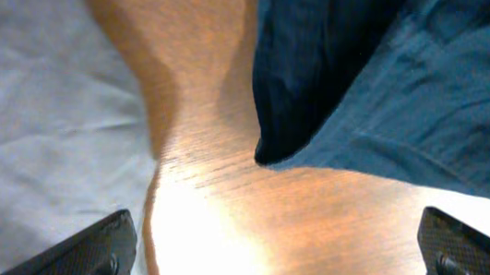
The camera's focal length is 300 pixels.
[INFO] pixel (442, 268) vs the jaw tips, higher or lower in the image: lower
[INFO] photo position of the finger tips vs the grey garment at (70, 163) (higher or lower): lower
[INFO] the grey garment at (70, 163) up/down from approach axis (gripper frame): down 3.1 cm
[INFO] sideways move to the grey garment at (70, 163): left 12.6 cm
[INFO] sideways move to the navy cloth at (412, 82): right 8.4 cm
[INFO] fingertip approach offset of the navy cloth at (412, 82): 10.6 cm
